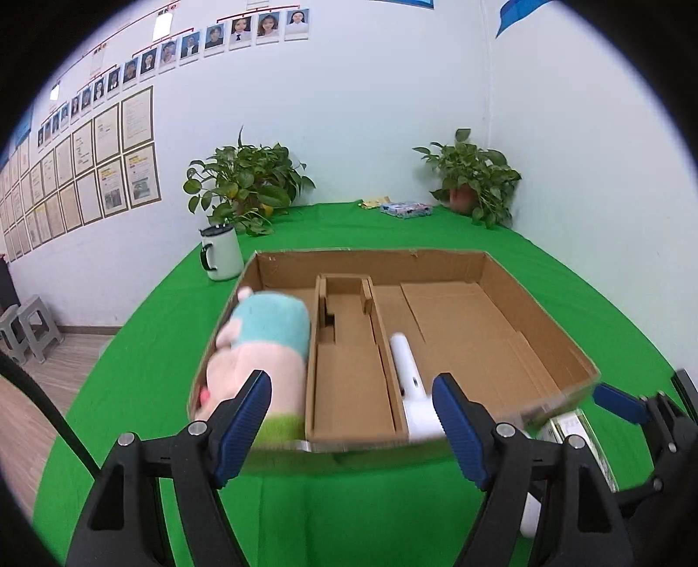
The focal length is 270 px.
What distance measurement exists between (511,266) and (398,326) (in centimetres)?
44.9

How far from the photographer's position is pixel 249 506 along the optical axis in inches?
7.11

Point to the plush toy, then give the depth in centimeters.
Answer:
[266,349], 23.3 centimeters

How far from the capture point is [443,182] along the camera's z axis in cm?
101.6

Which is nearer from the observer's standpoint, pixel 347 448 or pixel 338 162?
pixel 347 448

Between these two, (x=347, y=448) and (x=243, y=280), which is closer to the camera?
(x=347, y=448)

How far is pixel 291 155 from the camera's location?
1059mm

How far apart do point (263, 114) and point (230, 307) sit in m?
1.080

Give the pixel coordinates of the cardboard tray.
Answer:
(541,305)

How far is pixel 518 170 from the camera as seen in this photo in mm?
848

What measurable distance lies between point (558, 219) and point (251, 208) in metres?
1.086

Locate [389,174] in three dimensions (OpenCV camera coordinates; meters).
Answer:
(0.175, -0.586, 1.138)

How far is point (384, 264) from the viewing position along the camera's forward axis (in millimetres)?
489

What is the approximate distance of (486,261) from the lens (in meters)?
0.482

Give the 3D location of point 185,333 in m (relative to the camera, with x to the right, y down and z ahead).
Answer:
(-0.287, 0.056, 0.395)

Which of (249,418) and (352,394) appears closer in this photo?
(249,418)

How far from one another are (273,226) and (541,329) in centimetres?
86.3

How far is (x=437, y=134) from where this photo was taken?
1032mm

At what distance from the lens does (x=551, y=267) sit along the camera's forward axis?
648 millimetres
